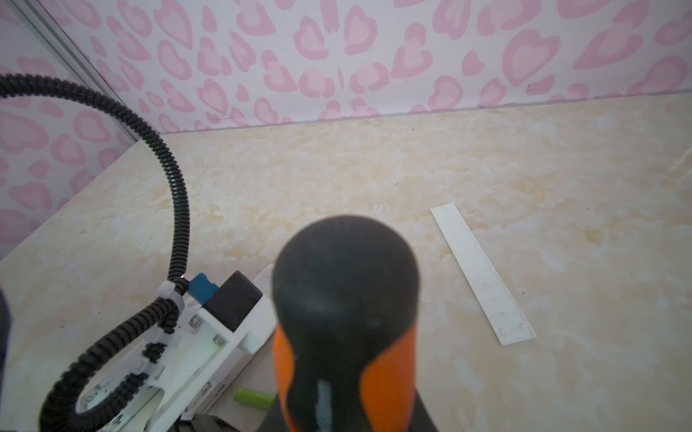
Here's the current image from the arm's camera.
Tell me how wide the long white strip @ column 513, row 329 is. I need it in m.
0.030 meters
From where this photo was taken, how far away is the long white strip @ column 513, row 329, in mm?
207 millimeters
